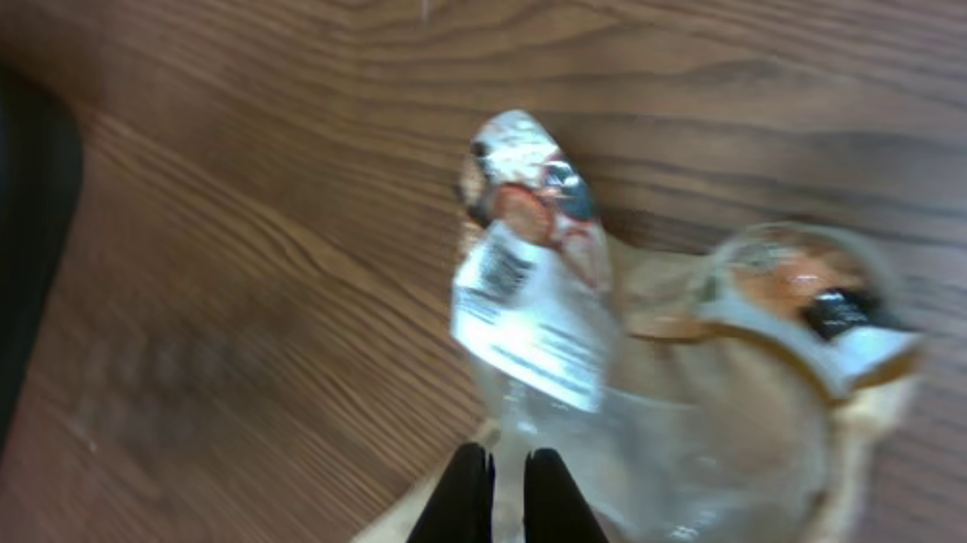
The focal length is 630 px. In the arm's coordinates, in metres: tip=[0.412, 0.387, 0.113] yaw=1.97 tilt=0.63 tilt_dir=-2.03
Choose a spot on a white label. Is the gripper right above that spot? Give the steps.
White label: at (532, 311)
Going straight down, the gripper lands at: (667, 382)
Gap right in the image: about -0.027 m
Gap up in the image: about 0.021 m
Image right, in the arm's axes = (cos(yaw), sin(yaw)) = (cos(1.97), sin(1.97)) = (-0.389, 0.921)
Image up, in the arm's axes = (-sin(yaw), cos(yaw)) = (-0.921, -0.389)
Move = gap right * image right + gap up * image up = -0.027 * (-0.389, 0.921) + 0.021 * (-0.921, -0.389) = (-0.009, -0.033) m
New position = tip + move = (0.412, 0.387) + (-0.009, -0.033) = (0.403, 0.354) m
Distance to move = sqrt((-0.009)^2 + (-0.033)^2) = 0.034 m
Lined up (within 0.02 m)? 0.034 >= 0.02, so no
